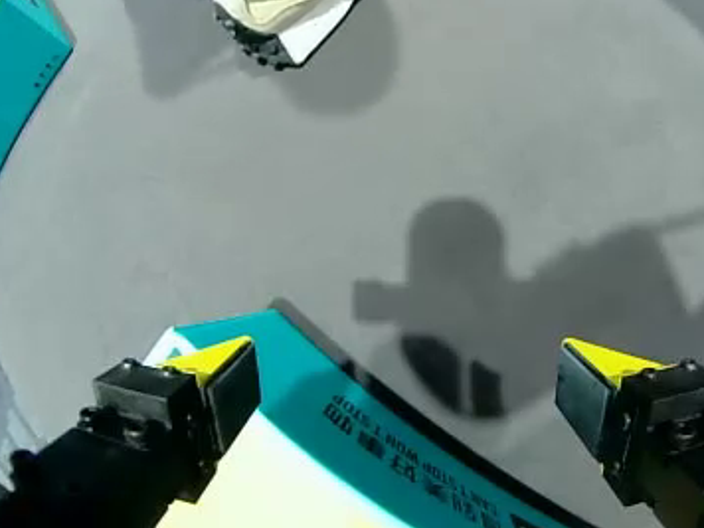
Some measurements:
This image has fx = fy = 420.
What is the distance between the camera and the spot at pixel x=491, y=414?
about 296 millimeters

Compute the norm of the vector from the spot at pixel x=74, y=93 to the spot at pixel x=147, y=86.
about 125 millimeters

How far from the spot at pixel x=362, y=145 is the spot at pixel x=441, y=366?
about 180 millimeters

